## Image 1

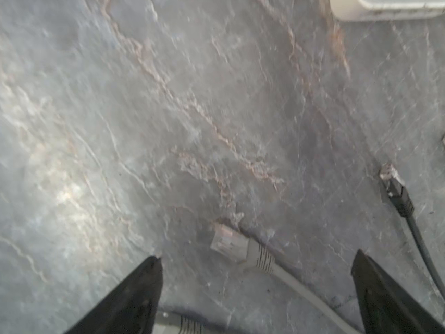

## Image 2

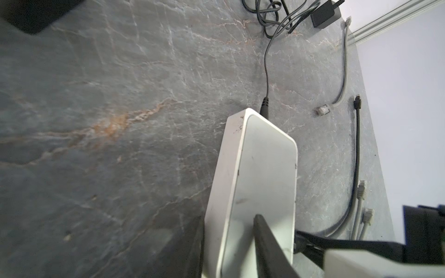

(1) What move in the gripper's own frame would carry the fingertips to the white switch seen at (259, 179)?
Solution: 0.025 metres to the right, then 0.016 metres up, then 0.021 metres forward
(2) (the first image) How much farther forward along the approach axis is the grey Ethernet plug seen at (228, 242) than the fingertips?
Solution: 0.036 metres
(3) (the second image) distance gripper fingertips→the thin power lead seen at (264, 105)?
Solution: 0.105 metres
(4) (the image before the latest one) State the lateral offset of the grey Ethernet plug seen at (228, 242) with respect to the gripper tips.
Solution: 0.016 metres to the left
